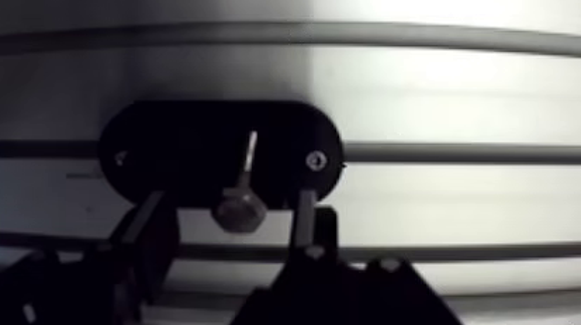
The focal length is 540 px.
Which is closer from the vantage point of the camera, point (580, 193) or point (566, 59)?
point (566, 59)

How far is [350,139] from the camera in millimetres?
224

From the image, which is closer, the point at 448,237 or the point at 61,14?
the point at 61,14

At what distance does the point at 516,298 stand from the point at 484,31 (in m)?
0.133

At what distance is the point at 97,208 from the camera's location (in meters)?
0.242

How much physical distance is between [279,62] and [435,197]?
0.293 ft

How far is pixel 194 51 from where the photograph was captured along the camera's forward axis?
0.700 feet

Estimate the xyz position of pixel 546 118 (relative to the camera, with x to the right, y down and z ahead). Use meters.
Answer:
(0.111, -0.019, 0.215)

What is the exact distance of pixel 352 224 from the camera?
238 mm

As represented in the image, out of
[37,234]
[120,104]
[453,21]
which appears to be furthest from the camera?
[37,234]

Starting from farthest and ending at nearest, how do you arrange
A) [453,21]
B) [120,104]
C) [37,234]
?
[37,234]
[120,104]
[453,21]

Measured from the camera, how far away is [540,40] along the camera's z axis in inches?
8.23

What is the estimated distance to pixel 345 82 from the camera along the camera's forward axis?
21.5 centimetres

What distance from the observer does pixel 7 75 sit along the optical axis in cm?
22.2

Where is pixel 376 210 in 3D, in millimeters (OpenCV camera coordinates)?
(38, 21, 234)

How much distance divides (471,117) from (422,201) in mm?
43

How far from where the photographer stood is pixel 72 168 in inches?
9.29

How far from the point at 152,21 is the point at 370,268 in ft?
0.454

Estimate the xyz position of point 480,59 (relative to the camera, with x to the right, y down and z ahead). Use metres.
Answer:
(0.077, -0.042, 0.208)

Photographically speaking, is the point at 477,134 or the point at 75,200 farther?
the point at 75,200

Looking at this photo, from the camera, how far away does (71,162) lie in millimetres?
235

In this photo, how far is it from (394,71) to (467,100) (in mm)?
34

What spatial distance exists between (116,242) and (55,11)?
0.118 metres
